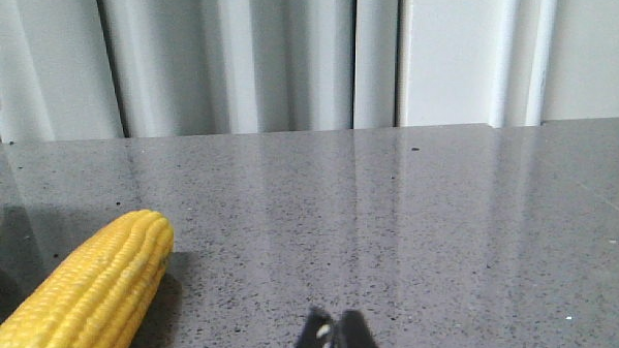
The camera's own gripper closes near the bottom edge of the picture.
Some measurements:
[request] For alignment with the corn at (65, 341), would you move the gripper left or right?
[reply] Looks like left.
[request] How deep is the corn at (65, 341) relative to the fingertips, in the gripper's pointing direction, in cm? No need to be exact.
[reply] Something like 7 cm.
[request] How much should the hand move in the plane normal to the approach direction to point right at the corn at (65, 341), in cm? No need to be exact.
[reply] Move the gripper 11 cm left and 5 cm down.
